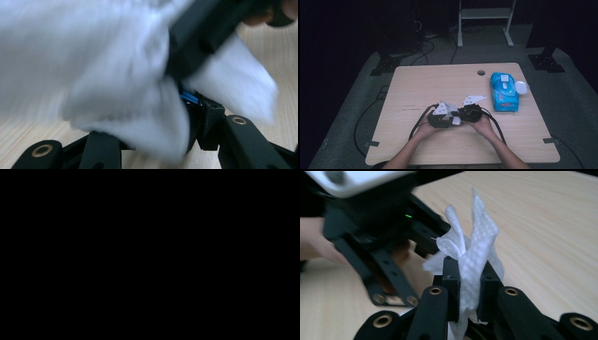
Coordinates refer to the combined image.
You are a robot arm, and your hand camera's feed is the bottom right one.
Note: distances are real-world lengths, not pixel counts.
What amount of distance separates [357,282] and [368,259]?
0.121 metres

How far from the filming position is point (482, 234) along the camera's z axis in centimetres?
9.8

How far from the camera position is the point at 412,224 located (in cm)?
13.2

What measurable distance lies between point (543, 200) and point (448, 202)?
191mm

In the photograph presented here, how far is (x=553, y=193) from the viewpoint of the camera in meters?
0.313

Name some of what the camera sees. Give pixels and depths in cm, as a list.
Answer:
- white wipe (471, 262): 8.7 cm

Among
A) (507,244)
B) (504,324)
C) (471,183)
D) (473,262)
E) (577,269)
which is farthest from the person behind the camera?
(471,183)

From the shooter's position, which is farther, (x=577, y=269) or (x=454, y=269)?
(x=577, y=269)

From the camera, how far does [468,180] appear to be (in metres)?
0.403

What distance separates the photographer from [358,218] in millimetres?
98

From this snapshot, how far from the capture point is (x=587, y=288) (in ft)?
0.556

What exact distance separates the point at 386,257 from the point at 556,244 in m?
0.227

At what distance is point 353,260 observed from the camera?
10.6 centimetres

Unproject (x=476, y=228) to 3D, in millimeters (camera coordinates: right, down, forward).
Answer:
(19, -18, 102)

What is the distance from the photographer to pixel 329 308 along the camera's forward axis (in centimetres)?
19.1

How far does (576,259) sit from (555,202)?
0.483 feet

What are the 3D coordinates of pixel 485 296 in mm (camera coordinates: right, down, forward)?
(19, 20, 76)

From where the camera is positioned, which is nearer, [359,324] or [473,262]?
[473,262]
